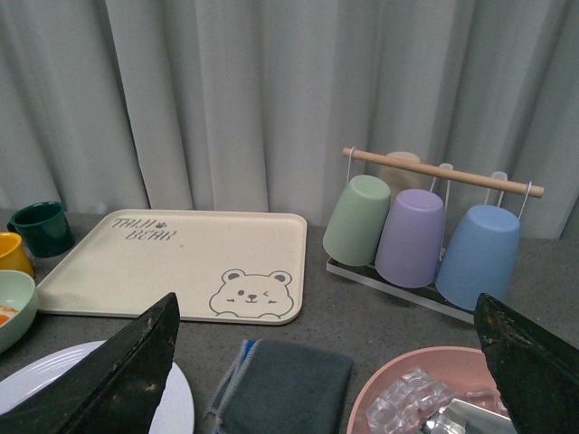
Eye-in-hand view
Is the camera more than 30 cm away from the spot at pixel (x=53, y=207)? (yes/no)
Yes
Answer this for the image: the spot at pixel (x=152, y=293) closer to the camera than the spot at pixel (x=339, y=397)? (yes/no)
No
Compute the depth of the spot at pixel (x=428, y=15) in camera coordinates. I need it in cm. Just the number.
49.5
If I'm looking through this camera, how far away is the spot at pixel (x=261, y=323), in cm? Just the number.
46.4
